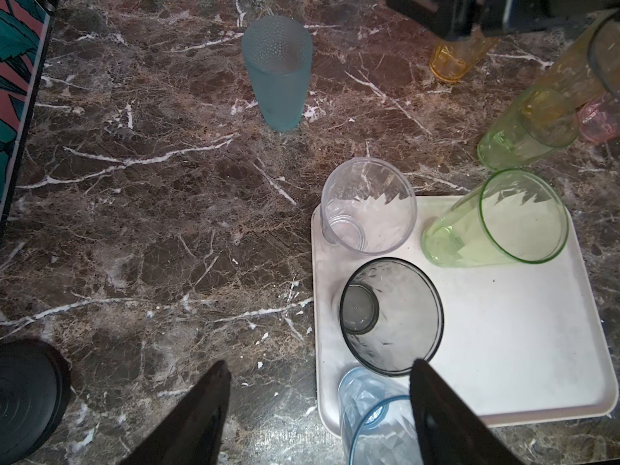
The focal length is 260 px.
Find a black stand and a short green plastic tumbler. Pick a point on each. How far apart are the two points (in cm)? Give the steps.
Black stand: at (11, 390), depth ≈ 27.2 cm
Short green plastic tumbler: at (277, 41), depth ≈ 29.7 cm
Offset across the image ≈ 45.1 cm
Depth offset = 29.7 − 27.2 = 2.5 cm
Total distance = √(offset across the image² + depth offset²) = √(45.1² + 2.5²) = 45.2 cm
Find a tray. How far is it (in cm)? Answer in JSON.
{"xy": [522, 359], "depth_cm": 33.7}
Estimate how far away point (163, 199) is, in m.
0.35
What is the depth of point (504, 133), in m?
0.34
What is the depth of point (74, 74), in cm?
38.7
